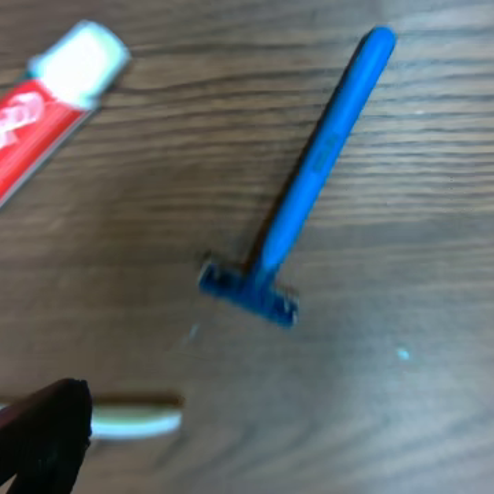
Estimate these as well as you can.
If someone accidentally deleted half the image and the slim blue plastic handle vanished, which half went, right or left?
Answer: right
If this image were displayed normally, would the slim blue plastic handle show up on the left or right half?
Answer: right
